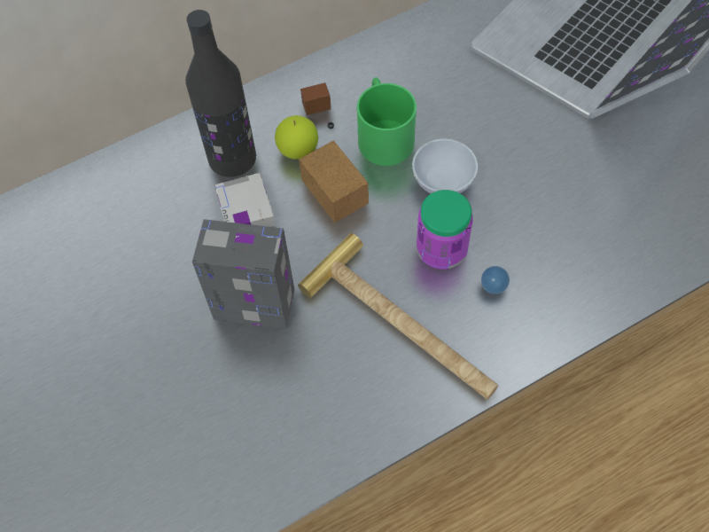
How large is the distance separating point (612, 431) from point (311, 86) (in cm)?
119.2

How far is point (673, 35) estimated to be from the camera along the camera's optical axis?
1438 mm

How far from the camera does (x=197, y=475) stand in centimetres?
118.8

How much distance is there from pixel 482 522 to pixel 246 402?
1018mm

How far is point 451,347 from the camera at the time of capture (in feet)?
4.15

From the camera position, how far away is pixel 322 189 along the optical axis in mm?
1330

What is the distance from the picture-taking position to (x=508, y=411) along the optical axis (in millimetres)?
2190

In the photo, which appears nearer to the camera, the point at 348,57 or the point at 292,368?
the point at 292,368

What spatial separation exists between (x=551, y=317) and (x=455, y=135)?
33.9cm

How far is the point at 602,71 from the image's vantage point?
1475 mm

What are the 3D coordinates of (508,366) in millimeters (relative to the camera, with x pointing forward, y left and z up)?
(1249, -210, -137)

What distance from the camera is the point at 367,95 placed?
1380mm

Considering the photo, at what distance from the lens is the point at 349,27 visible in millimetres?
1852

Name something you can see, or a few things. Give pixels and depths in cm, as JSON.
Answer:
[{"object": "bowl", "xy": [444, 166], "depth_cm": 140.5}, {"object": "block", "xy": [315, 98], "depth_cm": 143.5}]

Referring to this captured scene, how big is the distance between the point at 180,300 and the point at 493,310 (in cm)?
44.5

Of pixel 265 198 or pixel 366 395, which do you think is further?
pixel 265 198

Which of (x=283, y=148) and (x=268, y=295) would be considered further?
(x=283, y=148)

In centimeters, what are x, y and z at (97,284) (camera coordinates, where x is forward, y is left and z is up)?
(132.7, 37.3, -2.6)
